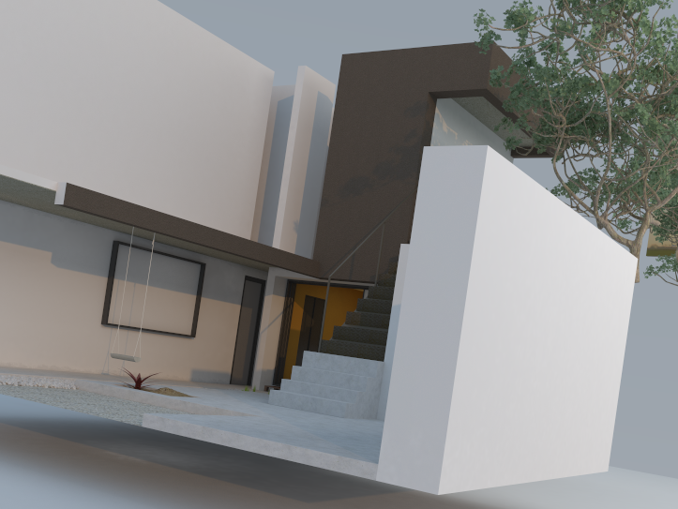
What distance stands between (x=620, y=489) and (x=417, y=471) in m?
8.70

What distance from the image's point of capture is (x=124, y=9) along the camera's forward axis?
12.8 meters

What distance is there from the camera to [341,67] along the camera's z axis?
14.3 meters

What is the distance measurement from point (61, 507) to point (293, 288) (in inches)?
354

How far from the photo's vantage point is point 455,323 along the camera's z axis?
552cm

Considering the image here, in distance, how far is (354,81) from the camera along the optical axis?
556 inches

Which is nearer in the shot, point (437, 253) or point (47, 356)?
point (437, 253)

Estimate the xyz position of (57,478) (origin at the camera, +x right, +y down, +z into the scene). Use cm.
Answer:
(-256, 204, 742)

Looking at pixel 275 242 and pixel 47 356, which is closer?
pixel 47 356

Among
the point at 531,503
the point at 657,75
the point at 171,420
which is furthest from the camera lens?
the point at 657,75

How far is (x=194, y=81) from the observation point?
14.1 metres

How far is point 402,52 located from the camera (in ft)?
44.9

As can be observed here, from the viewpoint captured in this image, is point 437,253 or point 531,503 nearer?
point 437,253

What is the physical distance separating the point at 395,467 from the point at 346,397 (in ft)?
14.4

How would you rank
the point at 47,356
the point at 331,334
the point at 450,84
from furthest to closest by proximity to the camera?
the point at 331,334
the point at 450,84
the point at 47,356

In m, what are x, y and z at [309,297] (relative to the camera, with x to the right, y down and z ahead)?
(-0.55, 0.82, 15.63)

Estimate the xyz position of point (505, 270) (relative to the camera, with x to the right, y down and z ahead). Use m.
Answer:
(1.22, 0.12, 6.04)

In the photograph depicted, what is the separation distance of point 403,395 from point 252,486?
339 centimetres

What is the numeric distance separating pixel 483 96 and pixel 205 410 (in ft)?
23.0

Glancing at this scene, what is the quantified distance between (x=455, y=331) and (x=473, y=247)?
0.57 m

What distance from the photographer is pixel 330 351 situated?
11.1m

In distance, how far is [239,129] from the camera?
1502 centimetres

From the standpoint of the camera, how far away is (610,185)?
12.4 metres
